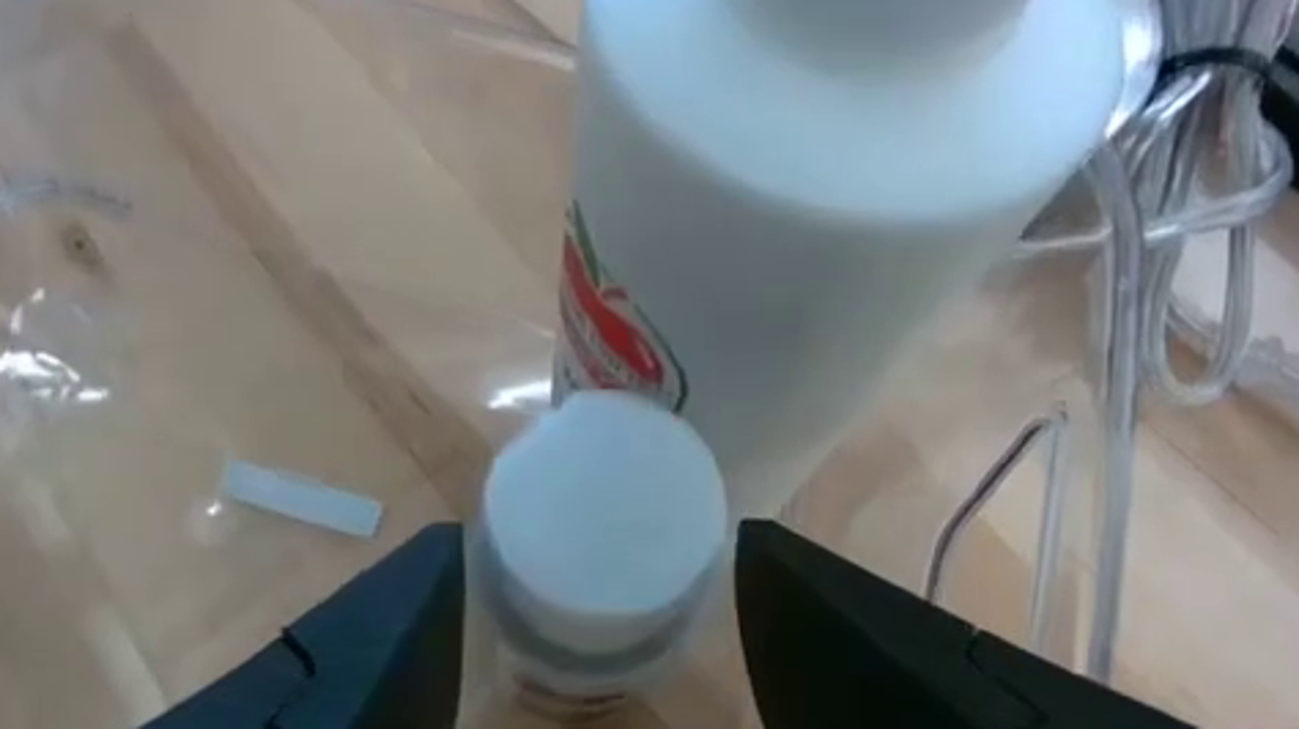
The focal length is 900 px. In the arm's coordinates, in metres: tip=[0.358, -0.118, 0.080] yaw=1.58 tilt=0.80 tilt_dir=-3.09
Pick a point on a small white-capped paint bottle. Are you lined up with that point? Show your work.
Small white-capped paint bottle: pixel (604, 557)
Spot straight below the gripper: (620, 566)
Error right in the picture ≈ -0.002 m
Error up in the picture ≈ -0.002 m
Picture right, in the arm's axes = (cos(yaw), sin(yaw)) = (cos(1.58), sin(1.58)) = (-0.009, 1.000)
Picture up, in the arm's axes = (-sin(yaw), cos(yaw)) = (-1.000, -0.009)
Move = error right · picture right + error up · picture up = -0.002 · (-0.009, 1.000) + (-0.002) · (-1.000, -0.009) = (0.002, -0.002) m
Goal = tip + move = (0.358, -0.118) + (0.002, -0.002) = (0.360, -0.120) m
Distance to move = √(0.002² + (-0.002)²) = 0.003 m
Lined up (within 0.02 m)? 0.003 < 0.02, so yes
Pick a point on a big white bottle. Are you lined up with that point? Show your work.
Big white bottle: pixel (842, 176)
Spot straight below the gripper: (620, 566)
Error right in the picture ≈ 0.017 m
Error up in the picture ≈ 0.020 m
Picture right, in the arm's axes = (cos(yaw), sin(yaw)) = (cos(1.58), sin(1.58)) = (-0.009, 1.000)
Picture up, in the arm's axes = (-sin(yaw), cos(yaw)) = (-1.000, -0.009)
Move = error right · picture right + error up · picture up = 0.017 · (-0.009, 1.000) + 0.020 · (-1.000, -0.009) = (-0.020, 0.017) m
Goal = tip + move = (0.358, -0.118) + (-0.020, 0.017) = (0.338, -0.101) m
Distance to move = √((-0.020)² + 0.017²) = 0.026 m
Lined up (within 0.02 m)? 0.026 ≥ 0.02, so no
